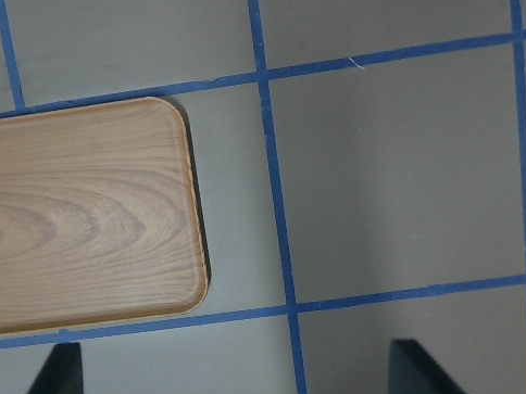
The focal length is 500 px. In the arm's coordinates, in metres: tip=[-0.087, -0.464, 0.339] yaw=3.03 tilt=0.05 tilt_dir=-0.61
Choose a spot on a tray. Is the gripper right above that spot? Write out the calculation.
Tray: pixel (53, 219)
Where the gripper would land: (222, 198)
Gap right in the picture ≈ -0.174 m
Gap up in the picture ≈ -0.019 m
Picture right, in the arm's axes = (cos(yaw), sin(yaw)) = (cos(3.03), sin(3.03)) = (-0.994, 0.111)
Picture up, in the arm's axes = (-sin(yaw), cos(yaw)) = (-0.111, -0.994)
Move = gap right × picture right + gap up × picture up = -0.174 × (-0.994, 0.111) + (-0.019) × (-0.111, -0.994) = (0.175, 0.000) m
New position = tip + move = (-0.087, -0.464) + (0.175, 0.000) = (0.088, -0.464) m
Distance to move = √(0.175² + 0.000²) = 0.175 m
Lined up (within 0.02 m)? 0.175 ≥ 0.02, so no
